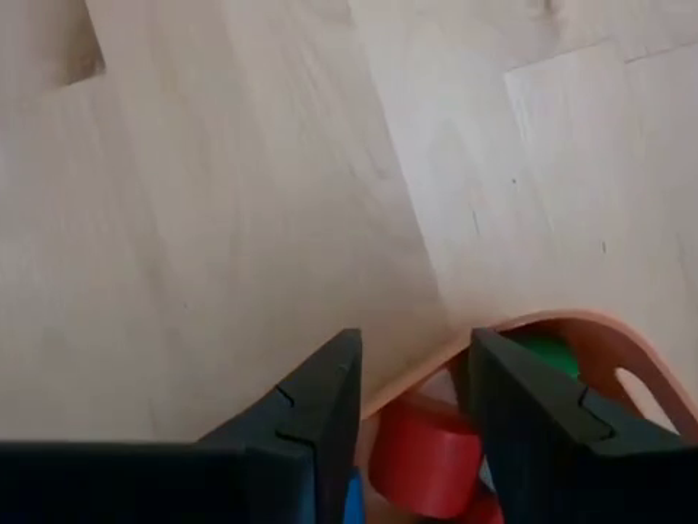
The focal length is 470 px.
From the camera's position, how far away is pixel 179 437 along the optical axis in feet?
0.59

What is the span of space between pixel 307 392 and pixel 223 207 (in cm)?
12.0

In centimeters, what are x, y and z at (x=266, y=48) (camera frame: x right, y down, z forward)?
(-3.1, -8.0, 17.8)

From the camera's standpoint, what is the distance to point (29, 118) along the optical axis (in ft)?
0.59

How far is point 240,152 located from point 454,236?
0.09 meters

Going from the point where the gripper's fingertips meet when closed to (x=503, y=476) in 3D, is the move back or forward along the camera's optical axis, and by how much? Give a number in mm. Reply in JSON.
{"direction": "back", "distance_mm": 27}

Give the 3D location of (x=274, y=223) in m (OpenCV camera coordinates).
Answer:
(-0.028, -0.014, 0.178)

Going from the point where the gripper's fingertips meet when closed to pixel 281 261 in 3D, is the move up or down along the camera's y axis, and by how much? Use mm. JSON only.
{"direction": "up", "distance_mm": 19}

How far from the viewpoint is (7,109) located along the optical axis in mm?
181

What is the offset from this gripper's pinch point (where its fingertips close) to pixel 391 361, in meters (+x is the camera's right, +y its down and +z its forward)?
(0.001, 0.019, 0.069)

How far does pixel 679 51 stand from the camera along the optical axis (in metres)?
0.17

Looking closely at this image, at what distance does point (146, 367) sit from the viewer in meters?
0.18

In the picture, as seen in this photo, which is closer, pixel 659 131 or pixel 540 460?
pixel 540 460

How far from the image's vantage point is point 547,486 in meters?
0.07

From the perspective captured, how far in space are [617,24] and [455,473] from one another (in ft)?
0.57

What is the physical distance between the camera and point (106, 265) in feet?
0.59

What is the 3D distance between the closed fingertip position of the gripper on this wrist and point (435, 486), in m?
0.07

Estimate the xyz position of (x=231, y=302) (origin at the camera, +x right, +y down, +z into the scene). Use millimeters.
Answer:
(-44, 15, 179)

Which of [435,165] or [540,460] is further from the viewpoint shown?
[435,165]

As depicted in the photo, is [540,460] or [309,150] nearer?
[540,460]

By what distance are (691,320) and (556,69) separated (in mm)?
109

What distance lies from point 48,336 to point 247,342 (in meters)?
0.07

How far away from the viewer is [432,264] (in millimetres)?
176

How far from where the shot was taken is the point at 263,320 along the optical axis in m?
0.18

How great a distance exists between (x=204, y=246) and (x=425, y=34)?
11.5 cm
